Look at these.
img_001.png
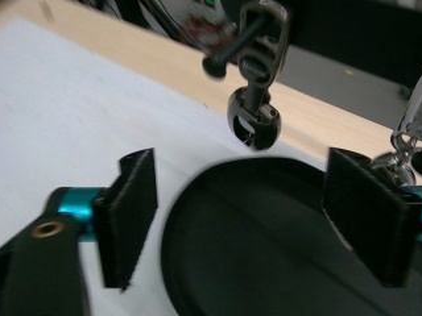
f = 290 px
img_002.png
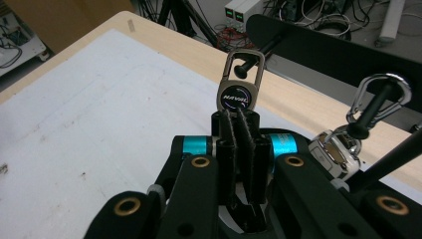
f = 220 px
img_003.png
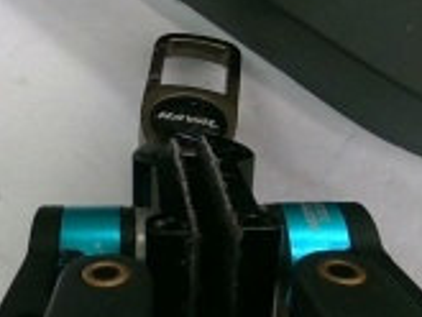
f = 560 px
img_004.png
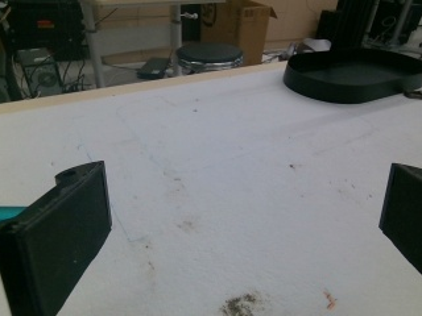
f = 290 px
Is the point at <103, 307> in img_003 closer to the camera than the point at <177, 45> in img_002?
yes

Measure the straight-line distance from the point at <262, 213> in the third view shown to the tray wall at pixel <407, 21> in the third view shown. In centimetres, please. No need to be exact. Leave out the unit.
9

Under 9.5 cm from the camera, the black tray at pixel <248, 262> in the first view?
no

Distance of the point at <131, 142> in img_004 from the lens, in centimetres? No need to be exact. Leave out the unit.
32

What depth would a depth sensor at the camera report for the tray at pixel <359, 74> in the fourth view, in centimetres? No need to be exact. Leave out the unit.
55

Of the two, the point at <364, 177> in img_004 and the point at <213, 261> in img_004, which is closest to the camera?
point at <213, 261> in img_004

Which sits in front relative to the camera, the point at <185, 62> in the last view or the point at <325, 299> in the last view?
point at <325, 299> in the last view

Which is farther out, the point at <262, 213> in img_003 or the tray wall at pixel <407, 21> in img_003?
tray wall at pixel <407, 21> in img_003

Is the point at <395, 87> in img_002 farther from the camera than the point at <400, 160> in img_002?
no

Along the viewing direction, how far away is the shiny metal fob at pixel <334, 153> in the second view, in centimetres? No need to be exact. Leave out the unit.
16

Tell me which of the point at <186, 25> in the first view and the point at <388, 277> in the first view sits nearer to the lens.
point at <388, 277> in the first view

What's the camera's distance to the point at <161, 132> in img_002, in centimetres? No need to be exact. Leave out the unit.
34

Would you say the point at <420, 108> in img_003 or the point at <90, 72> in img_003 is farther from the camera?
point at <90, 72> in img_003

